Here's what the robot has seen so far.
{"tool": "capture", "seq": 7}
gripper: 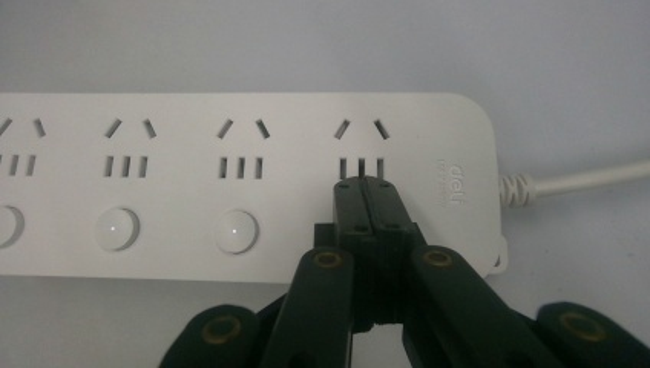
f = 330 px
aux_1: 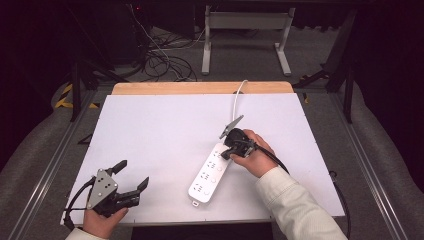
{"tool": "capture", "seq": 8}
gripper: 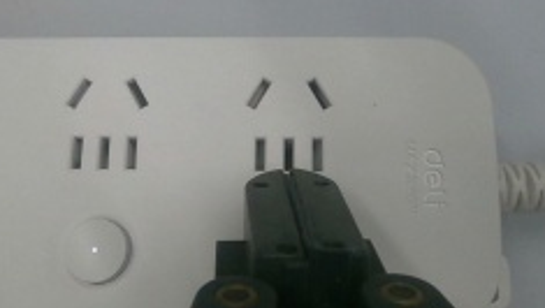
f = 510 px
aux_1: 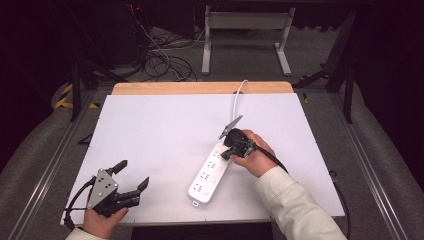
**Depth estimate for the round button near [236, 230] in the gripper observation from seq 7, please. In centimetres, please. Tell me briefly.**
11.2cm from the camera.

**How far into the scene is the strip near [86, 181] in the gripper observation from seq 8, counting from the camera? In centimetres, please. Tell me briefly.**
Approximately 11.1cm.

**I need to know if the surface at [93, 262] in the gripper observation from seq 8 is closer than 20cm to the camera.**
yes

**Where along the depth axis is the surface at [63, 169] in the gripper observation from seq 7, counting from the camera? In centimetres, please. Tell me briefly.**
About 12.1cm from the camera.

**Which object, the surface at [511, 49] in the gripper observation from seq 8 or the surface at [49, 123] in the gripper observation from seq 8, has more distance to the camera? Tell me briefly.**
Looks like the surface at [511, 49] in the gripper observation from seq 8.

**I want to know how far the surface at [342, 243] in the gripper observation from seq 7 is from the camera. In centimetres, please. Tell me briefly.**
Its depth is about 7.2cm.

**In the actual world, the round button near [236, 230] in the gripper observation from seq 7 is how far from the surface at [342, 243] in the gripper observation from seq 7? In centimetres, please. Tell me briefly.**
5.2cm or so.

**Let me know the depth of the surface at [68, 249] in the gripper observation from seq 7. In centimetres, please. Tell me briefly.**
11.5cm or so.

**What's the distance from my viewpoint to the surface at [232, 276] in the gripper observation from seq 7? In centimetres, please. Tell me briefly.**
I'd say 11.0cm.

